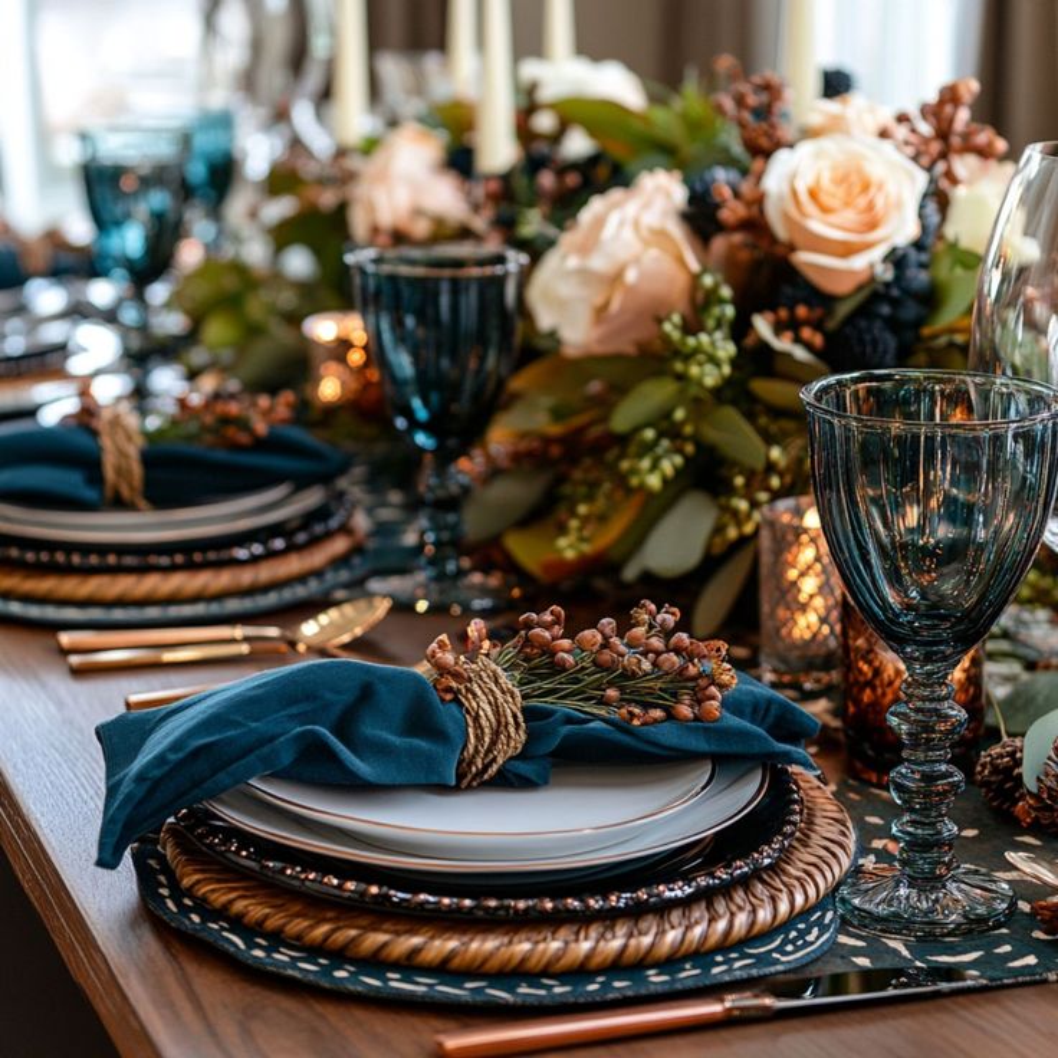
[INFO] depth to the dark rimmed plate at [539, 899] (metres): 1.23
[INFO] the folded blue napkin at [384, 741] vs the dark rimmed plate at [539, 899] bigger: folded blue napkin
[INFO] depth of the placemat at [477, 991] (metres): 1.20
[INFO] approx. length of the white dinner plate at [644, 843] (metres): 0.25
[INFO] range to the white dinner plate at [644, 843] (metres): 1.26
[INFO] length (the rope-edged charger plate at [534, 940]) (metres): 0.29
